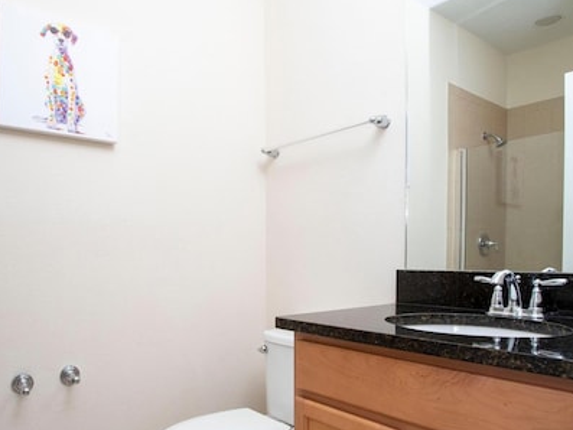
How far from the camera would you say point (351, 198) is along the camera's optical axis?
1.71 metres

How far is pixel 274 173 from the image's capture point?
2052 mm

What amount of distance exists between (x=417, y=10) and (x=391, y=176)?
559mm

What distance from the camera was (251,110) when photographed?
6.81ft

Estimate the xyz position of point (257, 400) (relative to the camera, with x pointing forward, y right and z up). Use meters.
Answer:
(1.99, -0.14, -0.86)

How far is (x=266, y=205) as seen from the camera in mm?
2083

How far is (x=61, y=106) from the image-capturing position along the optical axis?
1494 mm

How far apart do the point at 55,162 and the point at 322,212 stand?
1.03 meters

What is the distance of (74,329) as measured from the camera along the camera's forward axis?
1.49 meters

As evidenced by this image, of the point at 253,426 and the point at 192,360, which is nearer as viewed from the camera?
the point at 253,426

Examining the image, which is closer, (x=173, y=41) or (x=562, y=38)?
(x=562, y=38)

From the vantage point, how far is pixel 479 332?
1.19 metres

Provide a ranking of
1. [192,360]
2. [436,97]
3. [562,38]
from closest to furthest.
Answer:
[562,38], [436,97], [192,360]

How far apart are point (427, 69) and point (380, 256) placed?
646 millimetres

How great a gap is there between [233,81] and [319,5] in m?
0.48

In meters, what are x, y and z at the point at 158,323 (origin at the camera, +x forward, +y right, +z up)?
(1.70, -0.52, -0.44)

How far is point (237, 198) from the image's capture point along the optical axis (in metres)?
1.99

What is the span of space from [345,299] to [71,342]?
1.03 m

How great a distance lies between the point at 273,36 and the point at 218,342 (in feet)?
4.67

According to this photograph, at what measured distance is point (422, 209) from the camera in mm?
1514

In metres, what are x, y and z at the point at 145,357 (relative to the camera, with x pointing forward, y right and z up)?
(1.66, -0.56, -0.56)

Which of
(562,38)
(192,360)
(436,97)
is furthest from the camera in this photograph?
(192,360)
